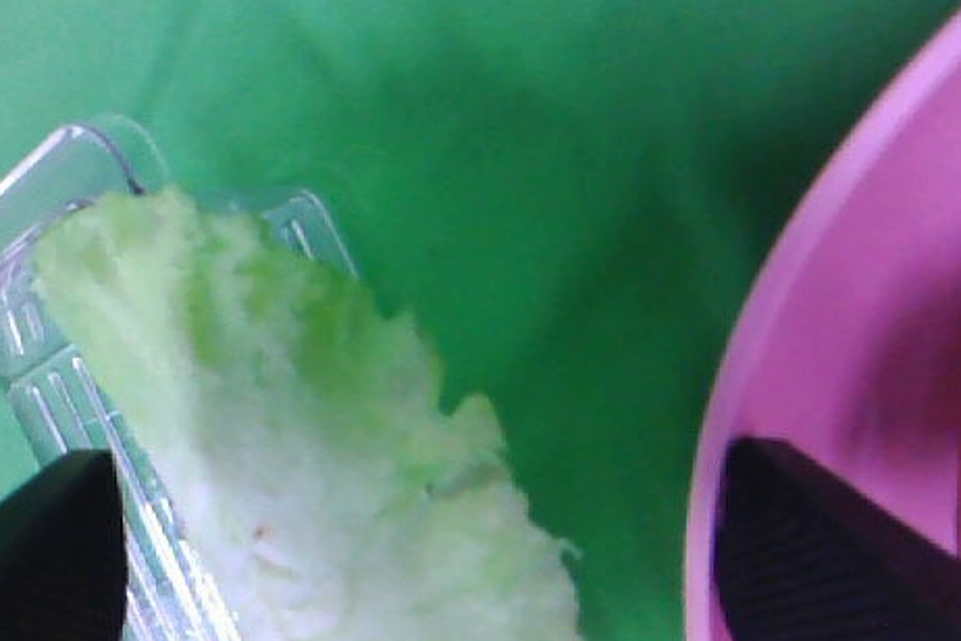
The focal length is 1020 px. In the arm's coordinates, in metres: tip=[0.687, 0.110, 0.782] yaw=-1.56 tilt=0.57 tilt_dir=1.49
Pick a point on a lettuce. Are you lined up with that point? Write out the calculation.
Lettuce: pixel (354, 517)
Going straight down, the gripper lands at: (426, 510)
Offset right in the image ≈ -0.009 m
Offset up in the image ≈ -0.003 m
Image right, in the arm's axes = (cos(yaw), sin(yaw)) = (cos(-1.56), sin(-1.56)) = (0.011, -1.000)
Image up, in the arm's axes = (-sin(yaw), cos(yaw)) = (1.000, 0.011)
Move = offset right · image right + offset up · image up = -0.009 · (0.011, -1.000) + (-0.003) · (1.000, 0.011) = (-0.003, 0.009) m
Target = tip + move = (0.687, 0.110) + (-0.003, 0.009) = (0.684, 0.119) m
Length of the move = √((-0.003)² + 0.009²) = 0.009 m
Lined up (within 0.02 m)? 0.009 < 0.02, so yes
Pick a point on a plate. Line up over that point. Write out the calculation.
Plate: pixel (955, 184)
Going straight down, the gripper lands at: (426, 510)
Offset right in the image ≈ 0.046 m
Offset up in the image ≈ 0.042 m
Image right, in the arm's axes = (cos(yaw), sin(yaw)) = (cos(-1.56), sin(-1.56)) = (0.011, -1.000)
Image up, in the arm's axes = (-sin(yaw), cos(yaw)) = (1.000, 0.011)
Move = offset right · image right + offset up · image up = 0.046 · (0.011, -1.000) + 0.042 · (1.000, 0.011) = (0.043, -0.046) m
Target = tip + move = (0.687, 0.110) + (0.043, -0.046) = (0.730, 0.064) m
Length of the move = √(0.043² + (-0.046)²) = 0.063 m
Already lined up (within 0.02 m)? 0.063 ≥ 0.02, so no
